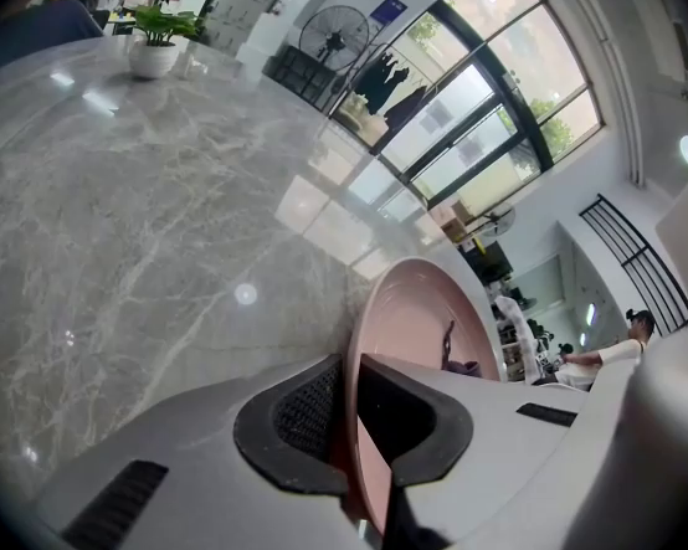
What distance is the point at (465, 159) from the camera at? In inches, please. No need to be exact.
roughly 107in
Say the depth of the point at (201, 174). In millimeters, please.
roughly 104mm
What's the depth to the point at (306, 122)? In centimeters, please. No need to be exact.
roughly 25cm
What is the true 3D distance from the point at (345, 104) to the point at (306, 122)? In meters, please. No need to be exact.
roughly 3.35m
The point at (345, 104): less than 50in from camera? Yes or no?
no
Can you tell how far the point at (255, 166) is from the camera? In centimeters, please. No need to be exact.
roughly 14cm
